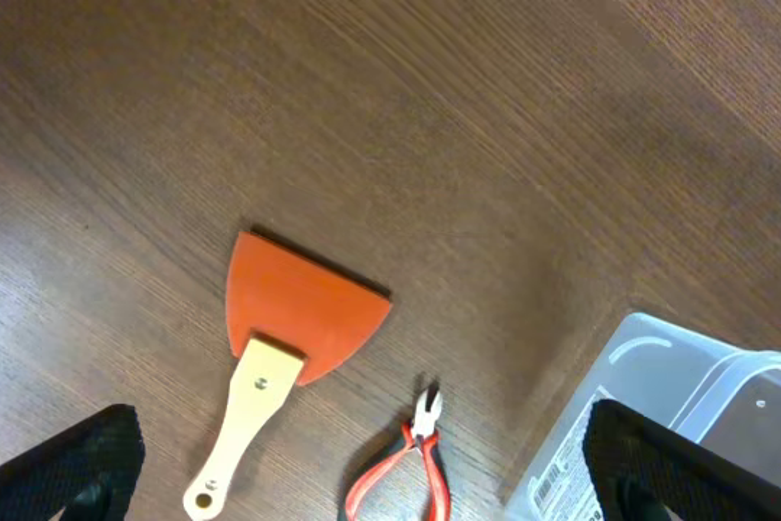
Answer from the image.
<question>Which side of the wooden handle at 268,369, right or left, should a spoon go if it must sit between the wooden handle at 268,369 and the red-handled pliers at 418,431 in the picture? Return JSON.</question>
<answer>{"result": "right"}</answer>
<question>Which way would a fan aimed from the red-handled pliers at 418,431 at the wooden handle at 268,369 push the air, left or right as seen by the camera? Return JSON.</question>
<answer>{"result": "left"}</answer>
